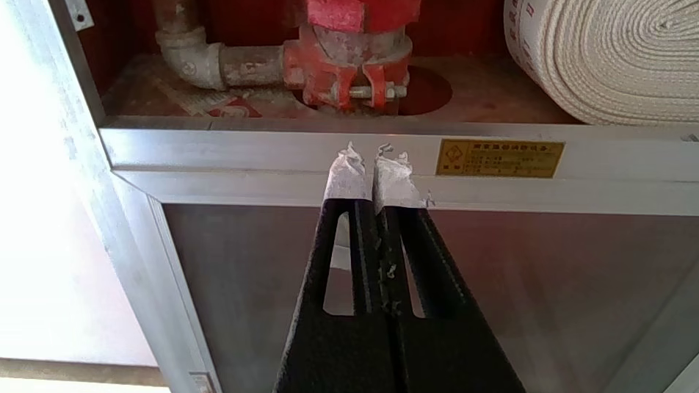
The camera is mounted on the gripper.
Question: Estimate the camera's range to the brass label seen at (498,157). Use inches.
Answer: 14

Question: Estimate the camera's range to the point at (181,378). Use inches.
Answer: 24

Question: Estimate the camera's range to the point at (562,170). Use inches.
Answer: 15

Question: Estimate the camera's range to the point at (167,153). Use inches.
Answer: 15

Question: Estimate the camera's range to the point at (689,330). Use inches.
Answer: 20

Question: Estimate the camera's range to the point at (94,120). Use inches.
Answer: 14

